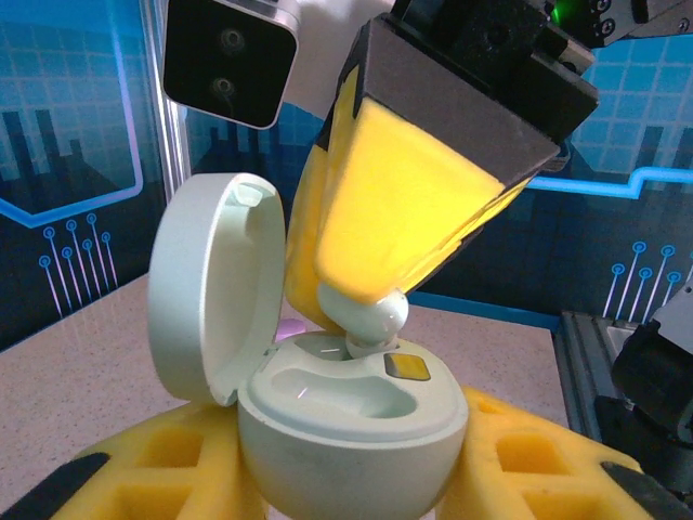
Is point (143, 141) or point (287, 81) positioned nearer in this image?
point (287, 81)

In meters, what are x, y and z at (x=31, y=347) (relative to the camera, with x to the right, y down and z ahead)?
(-0.427, 0.119, 0.566)

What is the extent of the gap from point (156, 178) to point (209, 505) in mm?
846

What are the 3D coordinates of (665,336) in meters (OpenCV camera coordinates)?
(0.263, 0.063, 0.344)

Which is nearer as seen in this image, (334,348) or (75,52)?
(334,348)

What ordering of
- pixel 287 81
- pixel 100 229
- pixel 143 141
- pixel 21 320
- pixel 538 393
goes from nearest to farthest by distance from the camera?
pixel 287 81, pixel 538 393, pixel 21 320, pixel 100 229, pixel 143 141

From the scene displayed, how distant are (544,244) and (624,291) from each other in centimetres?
14.0

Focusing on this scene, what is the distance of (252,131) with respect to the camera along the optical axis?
2.481ft

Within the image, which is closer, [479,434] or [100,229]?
[479,434]

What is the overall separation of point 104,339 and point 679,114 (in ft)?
2.731

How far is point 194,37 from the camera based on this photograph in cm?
13.6

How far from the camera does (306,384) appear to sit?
7.1 cm

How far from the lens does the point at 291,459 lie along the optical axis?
0.188ft

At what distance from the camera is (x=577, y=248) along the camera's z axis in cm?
64.3

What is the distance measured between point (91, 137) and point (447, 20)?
0.702m

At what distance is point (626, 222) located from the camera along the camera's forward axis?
60.8cm

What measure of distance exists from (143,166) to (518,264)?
68.0 cm

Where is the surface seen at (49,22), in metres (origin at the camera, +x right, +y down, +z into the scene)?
(-0.410, -0.327, 0.575)

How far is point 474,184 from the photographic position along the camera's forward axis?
0.083m

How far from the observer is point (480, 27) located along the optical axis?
0.370 ft

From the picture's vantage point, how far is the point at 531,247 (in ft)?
2.184

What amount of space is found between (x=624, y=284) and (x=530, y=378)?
0.809 ft

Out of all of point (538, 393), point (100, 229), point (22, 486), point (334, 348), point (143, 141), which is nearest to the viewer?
point (334, 348)
